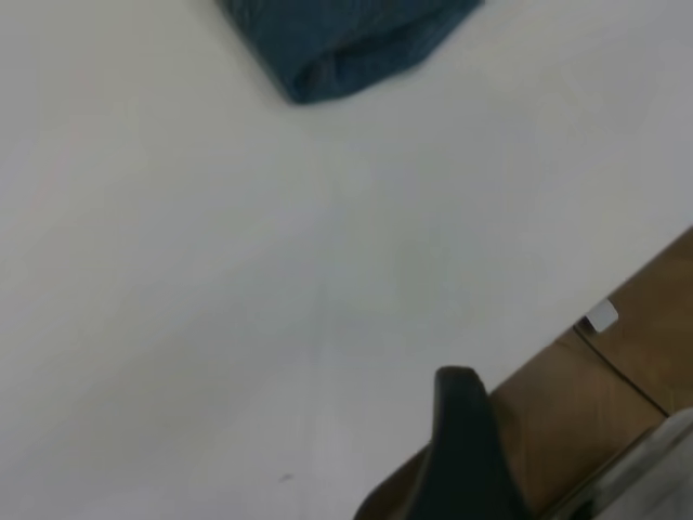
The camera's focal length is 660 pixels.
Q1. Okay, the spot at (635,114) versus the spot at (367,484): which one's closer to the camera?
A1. the spot at (367,484)

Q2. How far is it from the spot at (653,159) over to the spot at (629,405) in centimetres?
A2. approximately 96.7 centimetres

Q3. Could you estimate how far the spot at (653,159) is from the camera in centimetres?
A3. approximately 51.3 centimetres

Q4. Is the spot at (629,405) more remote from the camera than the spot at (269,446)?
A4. yes

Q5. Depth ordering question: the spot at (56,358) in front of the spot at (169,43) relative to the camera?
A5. yes

